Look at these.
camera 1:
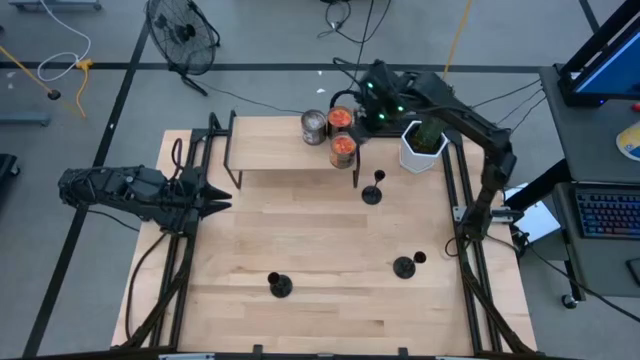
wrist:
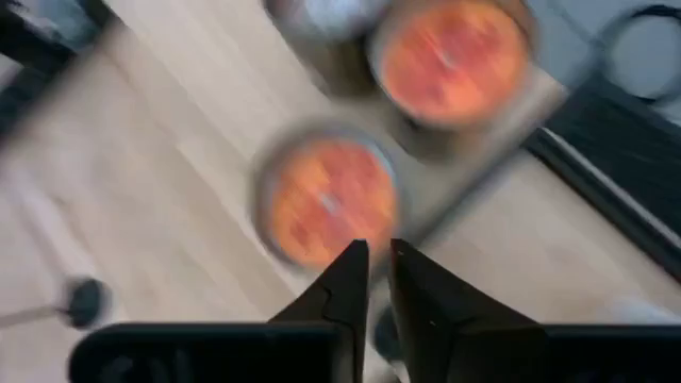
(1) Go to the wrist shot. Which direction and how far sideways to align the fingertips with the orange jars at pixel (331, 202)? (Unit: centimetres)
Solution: Left by 1.6 centimetres.
